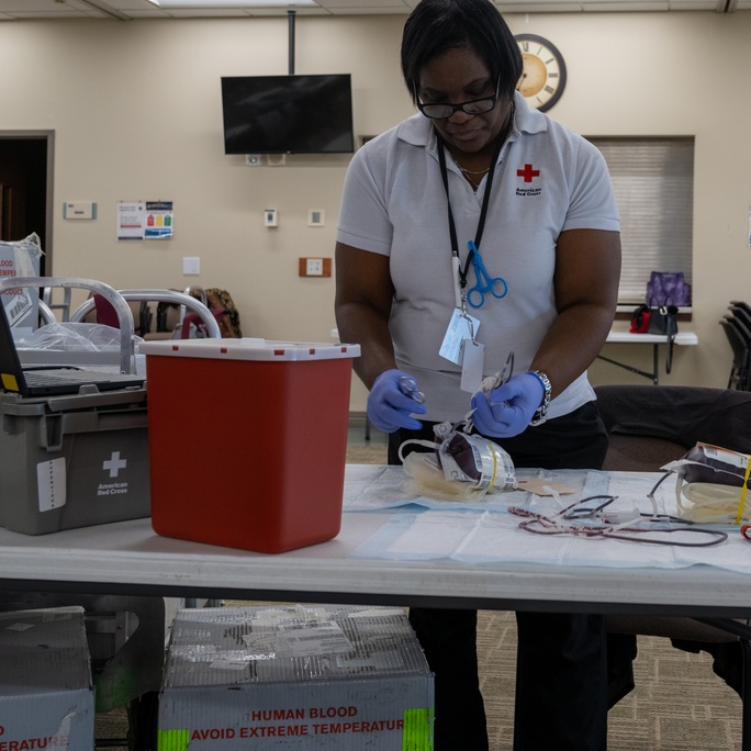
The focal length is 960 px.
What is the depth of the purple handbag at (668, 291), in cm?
622.3
